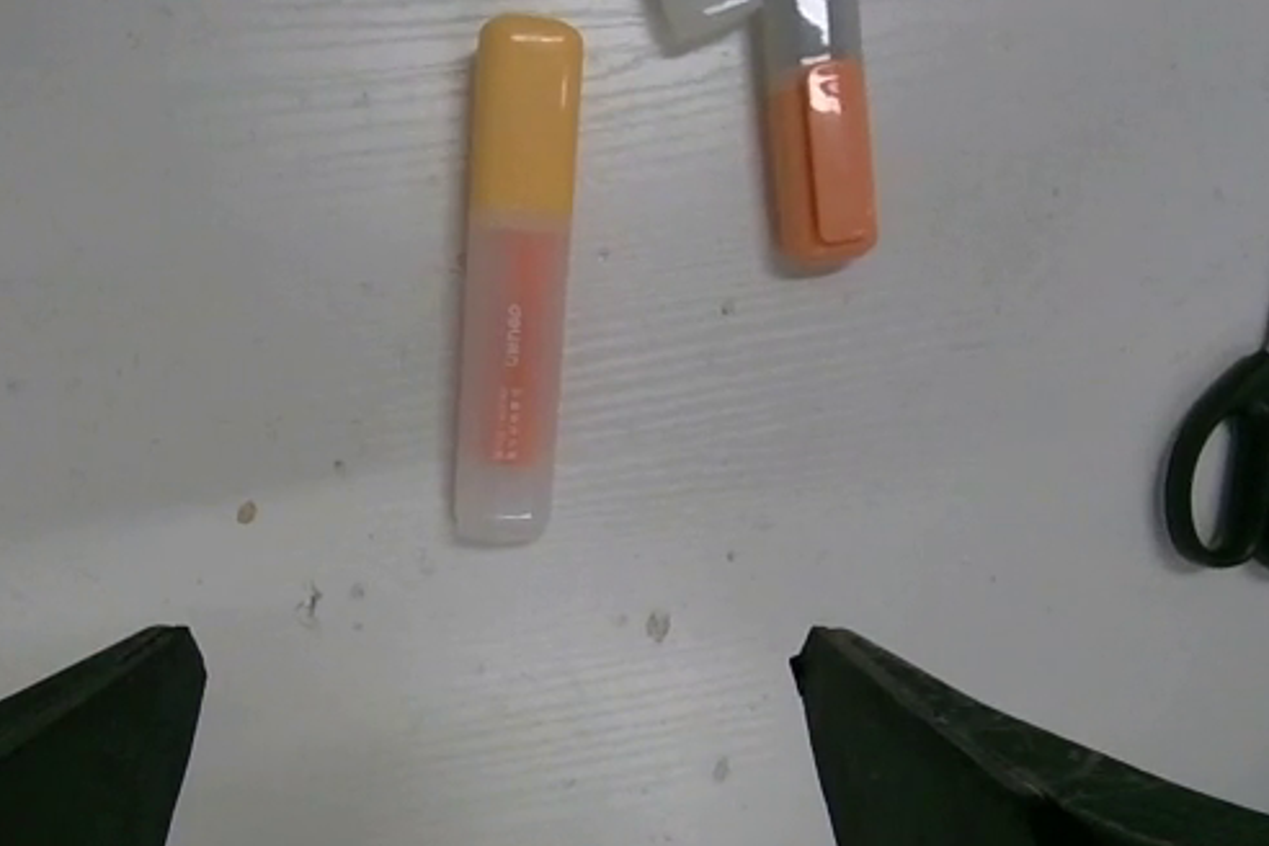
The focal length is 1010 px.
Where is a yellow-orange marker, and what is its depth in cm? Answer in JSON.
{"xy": [511, 282], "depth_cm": 23.1}
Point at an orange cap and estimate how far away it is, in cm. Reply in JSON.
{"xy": [816, 86], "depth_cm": 23.5}
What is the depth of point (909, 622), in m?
0.280
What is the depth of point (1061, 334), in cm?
27.3
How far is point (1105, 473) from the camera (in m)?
0.283
